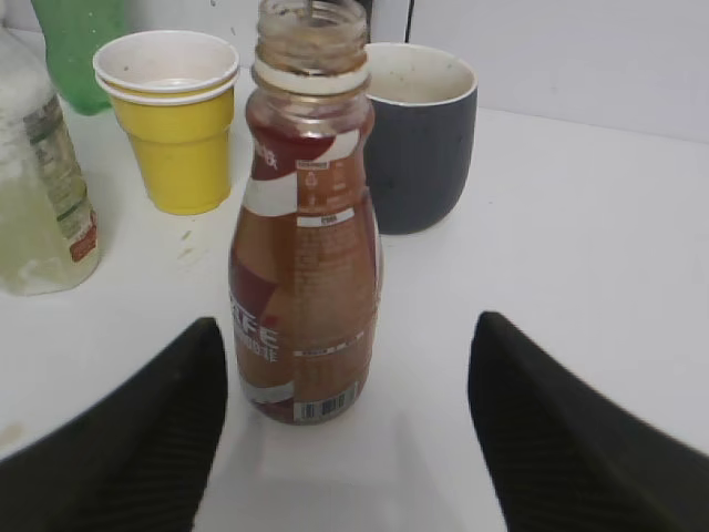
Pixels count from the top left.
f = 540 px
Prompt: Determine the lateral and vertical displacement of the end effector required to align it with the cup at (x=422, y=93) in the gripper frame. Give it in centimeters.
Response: Right: 4.7 centimetres, up: 2.1 centimetres

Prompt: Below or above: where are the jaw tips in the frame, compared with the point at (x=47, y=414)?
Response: Above

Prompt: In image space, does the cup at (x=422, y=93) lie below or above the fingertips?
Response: Above

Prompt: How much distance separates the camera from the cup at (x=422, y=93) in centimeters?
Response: 32.8 centimetres

